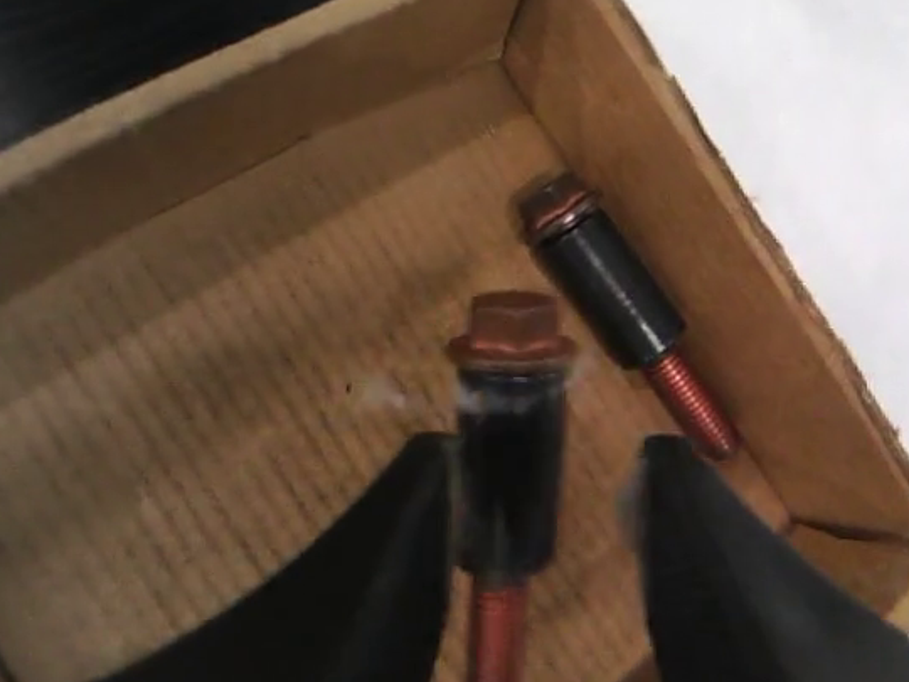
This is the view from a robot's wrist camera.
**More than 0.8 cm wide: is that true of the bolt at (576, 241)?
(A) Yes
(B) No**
(A) Yes

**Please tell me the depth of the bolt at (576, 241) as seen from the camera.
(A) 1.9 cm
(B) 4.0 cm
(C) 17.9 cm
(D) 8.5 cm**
(C) 17.9 cm

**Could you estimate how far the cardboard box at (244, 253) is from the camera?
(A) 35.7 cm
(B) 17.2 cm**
(B) 17.2 cm

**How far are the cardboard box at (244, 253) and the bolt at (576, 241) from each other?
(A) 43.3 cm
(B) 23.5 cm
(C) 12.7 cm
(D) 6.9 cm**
(D) 6.9 cm

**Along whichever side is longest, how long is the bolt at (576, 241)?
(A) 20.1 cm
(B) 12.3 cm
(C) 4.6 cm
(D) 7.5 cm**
(D) 7.5 cm

